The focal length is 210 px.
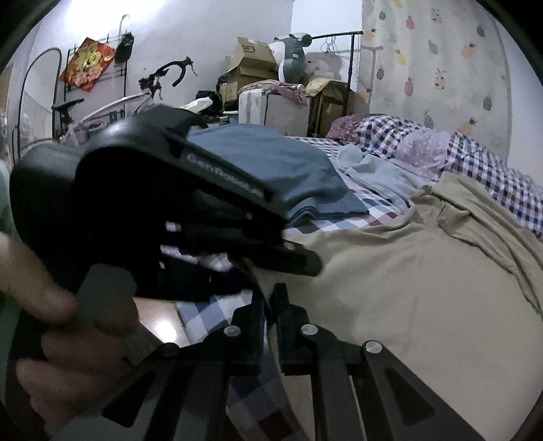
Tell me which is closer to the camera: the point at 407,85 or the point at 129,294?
the point at 129,294

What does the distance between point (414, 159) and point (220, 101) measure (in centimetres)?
150.3

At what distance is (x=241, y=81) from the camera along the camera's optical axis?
4.123 feet

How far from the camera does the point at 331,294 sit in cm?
16.3

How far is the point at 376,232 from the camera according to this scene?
0.781ft

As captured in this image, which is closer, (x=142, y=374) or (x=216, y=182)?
(x=142, y=374)

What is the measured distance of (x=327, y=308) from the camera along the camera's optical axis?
0.15 metres

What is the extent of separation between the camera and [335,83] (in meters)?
1.16

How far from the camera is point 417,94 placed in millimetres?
864

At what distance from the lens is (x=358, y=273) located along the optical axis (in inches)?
7.17

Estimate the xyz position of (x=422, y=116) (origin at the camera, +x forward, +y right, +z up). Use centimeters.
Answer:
(91.2, 100.1, 76.4)

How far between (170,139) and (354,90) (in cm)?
177.9

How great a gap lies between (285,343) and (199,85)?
2.03m

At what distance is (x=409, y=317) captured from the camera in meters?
0.14

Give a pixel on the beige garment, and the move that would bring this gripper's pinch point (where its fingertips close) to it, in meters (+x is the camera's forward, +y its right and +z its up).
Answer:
(390, 288), offset (0.037, 0.113, -0.014)

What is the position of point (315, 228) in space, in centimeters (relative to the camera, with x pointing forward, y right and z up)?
(24.9, 5.7, 0.7)

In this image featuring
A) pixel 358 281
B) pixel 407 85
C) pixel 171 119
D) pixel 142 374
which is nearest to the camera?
pixel 142 374

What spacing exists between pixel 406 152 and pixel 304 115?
2.558ft
